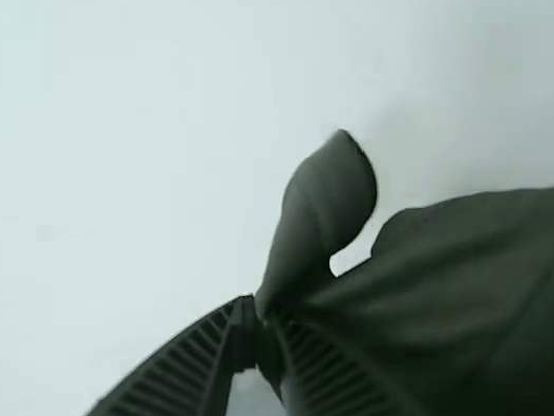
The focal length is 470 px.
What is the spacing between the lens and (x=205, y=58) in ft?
0.97

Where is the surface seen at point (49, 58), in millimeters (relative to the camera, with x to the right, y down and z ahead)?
(-143, -94, 306)

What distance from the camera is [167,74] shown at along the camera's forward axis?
0.986 feet

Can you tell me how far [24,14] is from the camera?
30.3 cm

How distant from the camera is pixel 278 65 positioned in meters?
0.29

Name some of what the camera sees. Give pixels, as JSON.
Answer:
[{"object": "olive shirt", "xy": [456, 288]}]

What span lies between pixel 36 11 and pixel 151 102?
0.09 metres

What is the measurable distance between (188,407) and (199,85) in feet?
0.79

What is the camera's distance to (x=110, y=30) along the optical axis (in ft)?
0.98

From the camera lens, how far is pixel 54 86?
309mm

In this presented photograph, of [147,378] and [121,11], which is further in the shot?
[121,11]

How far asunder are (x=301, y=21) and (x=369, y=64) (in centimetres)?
4.8

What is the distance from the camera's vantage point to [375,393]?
0.301ft

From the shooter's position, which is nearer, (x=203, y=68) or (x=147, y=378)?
(x=147, y=378)

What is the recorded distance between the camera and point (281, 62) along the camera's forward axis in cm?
29.4

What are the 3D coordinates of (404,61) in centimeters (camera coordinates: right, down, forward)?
(7.7, -8.9, 29.0)

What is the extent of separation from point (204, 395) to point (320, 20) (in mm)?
248
